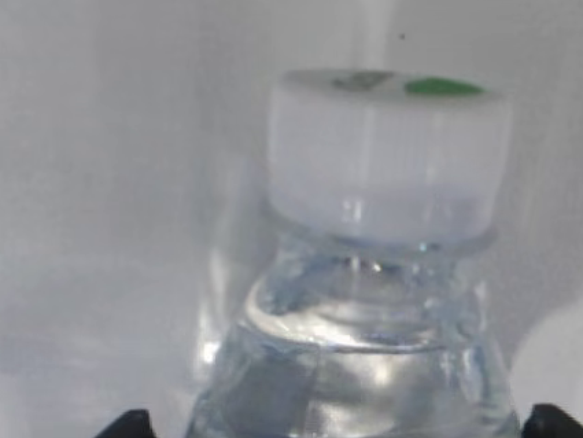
The breadth of the white cap located at 383,157 is about 2.8 centimeters.
Tip to tip, the white cap located at 383,157 measures about 4.1 centimeters.
